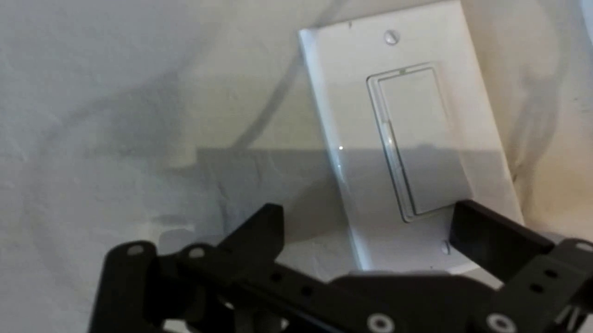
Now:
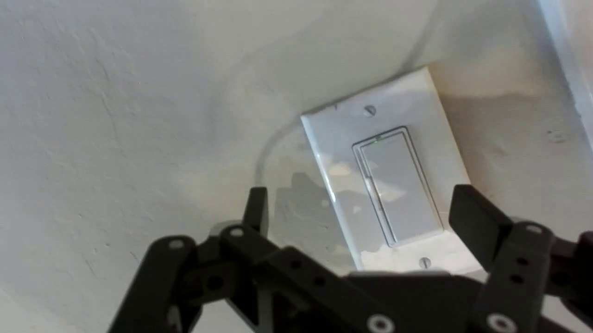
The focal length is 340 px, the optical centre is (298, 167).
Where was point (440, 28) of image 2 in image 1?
out of view
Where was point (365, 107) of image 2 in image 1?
[388, 31]
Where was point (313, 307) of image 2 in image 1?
on the gripper
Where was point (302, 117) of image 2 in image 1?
[301, 32]
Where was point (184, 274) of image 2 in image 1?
on the gripper
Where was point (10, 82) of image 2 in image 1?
out of view
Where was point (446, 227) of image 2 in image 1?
[477, 197]
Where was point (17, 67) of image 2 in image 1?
out of view
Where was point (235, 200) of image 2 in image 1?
[181, 141]
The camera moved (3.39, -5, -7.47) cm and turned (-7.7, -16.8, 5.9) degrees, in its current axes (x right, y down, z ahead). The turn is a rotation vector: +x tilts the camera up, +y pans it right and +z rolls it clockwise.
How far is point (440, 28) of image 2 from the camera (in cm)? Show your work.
In image 1: out of view, so can't triangulate
Estimated depth ~ 19.5 cm
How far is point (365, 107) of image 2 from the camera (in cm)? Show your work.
In image 1: (388, 31)
Lens distortion: small
Without the rotation = (388, 31) rotated by (7.7, 16.8, -5.9) degrees = (498, -65)
Shift in y = -65 - 107 = -172 px
Pixels from centre = -65 - 167 = -232 px
Depth = (focal length * move down - pixels from centre * move ahead) / shift = (340 * (-5) - (-232) * (-7.47)) / (-172) = (-1700 - 1733.04) / (-172) = -3433.04 / (-172) = 20.0 cm
